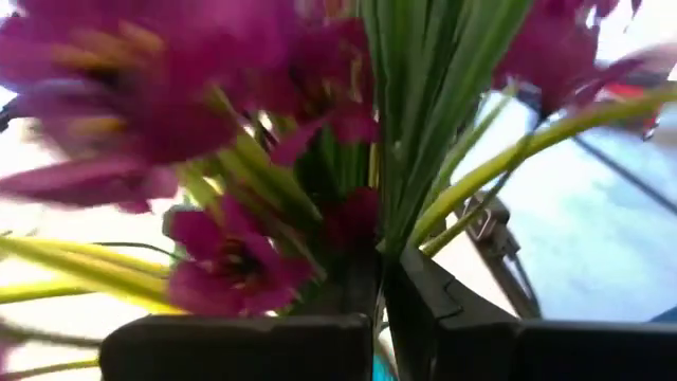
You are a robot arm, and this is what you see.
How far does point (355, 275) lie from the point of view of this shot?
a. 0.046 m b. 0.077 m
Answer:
b
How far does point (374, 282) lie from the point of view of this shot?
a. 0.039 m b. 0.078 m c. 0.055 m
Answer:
b
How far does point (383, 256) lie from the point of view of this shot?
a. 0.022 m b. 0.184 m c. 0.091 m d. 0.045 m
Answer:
c
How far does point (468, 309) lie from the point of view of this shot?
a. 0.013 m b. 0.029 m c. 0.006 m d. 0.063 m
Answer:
d
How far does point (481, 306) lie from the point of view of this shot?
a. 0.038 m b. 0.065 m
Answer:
b
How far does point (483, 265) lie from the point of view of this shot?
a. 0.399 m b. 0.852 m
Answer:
a
